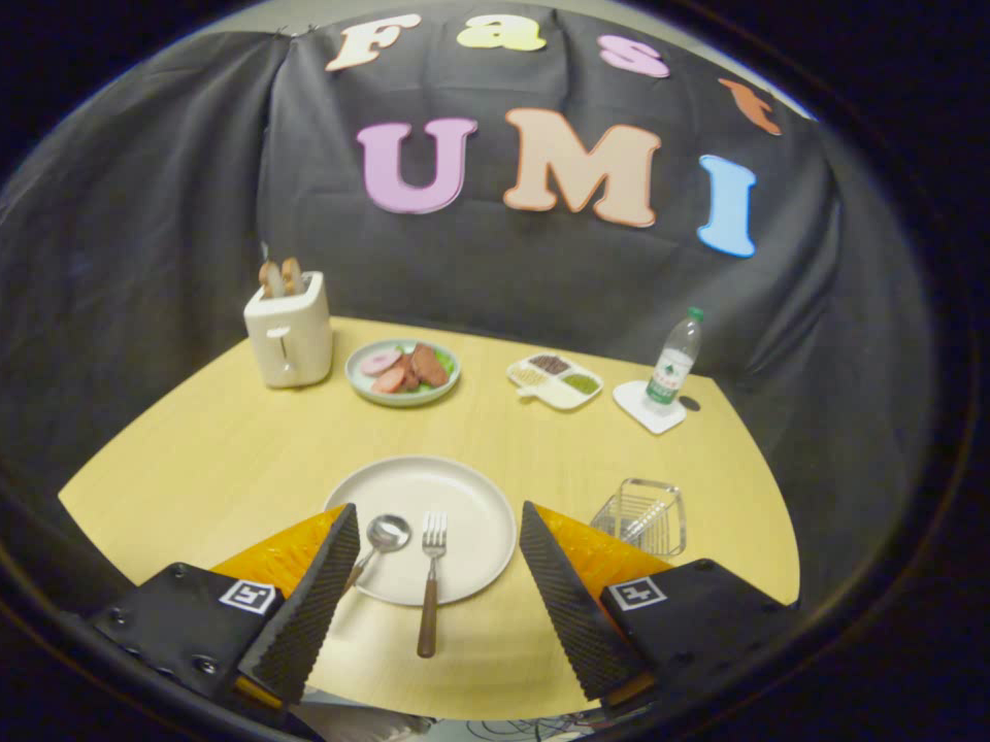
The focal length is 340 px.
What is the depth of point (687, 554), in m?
0.28
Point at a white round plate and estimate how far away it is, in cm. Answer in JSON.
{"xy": [414, 398], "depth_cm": 53.9}
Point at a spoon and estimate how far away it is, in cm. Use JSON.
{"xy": [386, 532], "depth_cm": 32.3}
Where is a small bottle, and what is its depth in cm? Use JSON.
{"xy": [680, 351], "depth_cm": 49.2}
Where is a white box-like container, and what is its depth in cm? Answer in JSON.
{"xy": [290, 333], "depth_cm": 51.1}
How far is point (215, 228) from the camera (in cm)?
74.4
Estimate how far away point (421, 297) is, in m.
0.87
